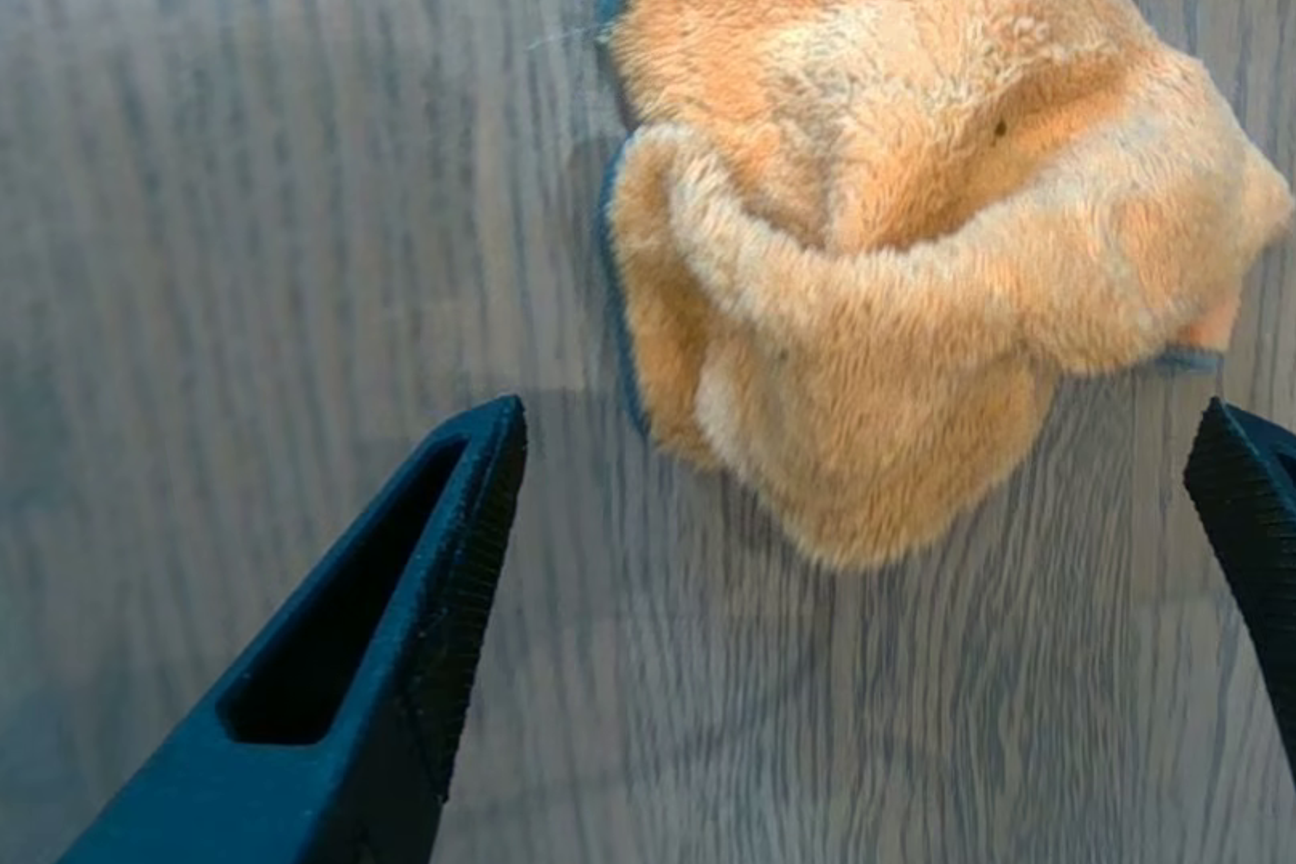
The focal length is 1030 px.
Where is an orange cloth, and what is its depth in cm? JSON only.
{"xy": [947, 204], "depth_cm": 18.7}
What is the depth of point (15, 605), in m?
0.21
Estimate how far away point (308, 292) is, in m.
0.20
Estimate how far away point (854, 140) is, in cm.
18.0
